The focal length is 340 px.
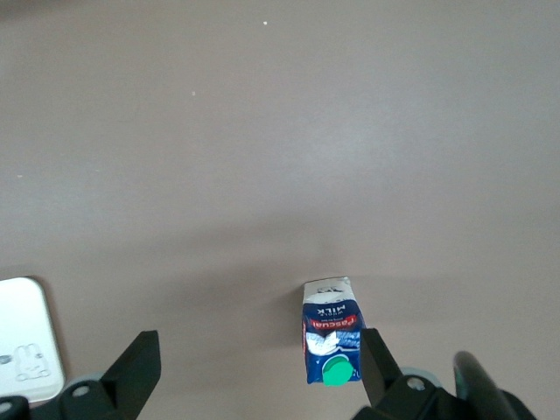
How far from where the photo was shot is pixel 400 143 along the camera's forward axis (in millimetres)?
520

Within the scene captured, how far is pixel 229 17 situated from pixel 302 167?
25.2 cm

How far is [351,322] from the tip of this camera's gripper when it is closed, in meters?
0.267

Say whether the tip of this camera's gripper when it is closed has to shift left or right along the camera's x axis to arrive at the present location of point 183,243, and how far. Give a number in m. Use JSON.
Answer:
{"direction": "left", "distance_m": 0.151}

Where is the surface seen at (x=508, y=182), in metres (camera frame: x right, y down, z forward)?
(0.351, -0.045, 0.519)

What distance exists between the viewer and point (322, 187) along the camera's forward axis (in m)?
0.533

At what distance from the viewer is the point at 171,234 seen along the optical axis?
552 mm

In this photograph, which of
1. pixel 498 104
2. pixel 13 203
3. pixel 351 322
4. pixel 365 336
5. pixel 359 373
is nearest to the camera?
pixel 365 336

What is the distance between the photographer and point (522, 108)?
0.507 metres

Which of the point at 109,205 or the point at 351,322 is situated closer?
the point at 351,322

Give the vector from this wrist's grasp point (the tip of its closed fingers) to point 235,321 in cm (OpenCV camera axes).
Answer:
(-6.6, 12.4, 39.9)

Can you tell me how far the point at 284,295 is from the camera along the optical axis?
55.5 cm

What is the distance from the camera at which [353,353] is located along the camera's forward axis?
382 millimetres

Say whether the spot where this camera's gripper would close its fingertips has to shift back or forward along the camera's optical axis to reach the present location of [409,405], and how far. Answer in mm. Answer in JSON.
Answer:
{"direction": "back", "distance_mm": 69}

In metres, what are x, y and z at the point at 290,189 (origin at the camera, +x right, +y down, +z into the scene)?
(0.014, -0.035, 0.536)

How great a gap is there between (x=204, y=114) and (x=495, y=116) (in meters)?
0.447

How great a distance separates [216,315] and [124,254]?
18.3 centimetres

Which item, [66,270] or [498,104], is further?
[66,270]

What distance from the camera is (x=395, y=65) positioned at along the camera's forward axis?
0.508 m

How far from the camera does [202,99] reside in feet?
1.726

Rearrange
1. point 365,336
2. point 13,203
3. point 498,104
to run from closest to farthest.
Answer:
1. point 365,336
2. point 498,104
3. point 13,203

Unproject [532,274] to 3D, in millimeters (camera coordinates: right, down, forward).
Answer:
(398, 100, 533)

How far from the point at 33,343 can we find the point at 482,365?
0.757 m

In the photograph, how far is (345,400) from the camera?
571 mm

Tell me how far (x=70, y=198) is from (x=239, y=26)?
0.386 metres

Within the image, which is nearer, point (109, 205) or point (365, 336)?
point (365, 336)

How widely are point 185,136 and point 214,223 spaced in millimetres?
146
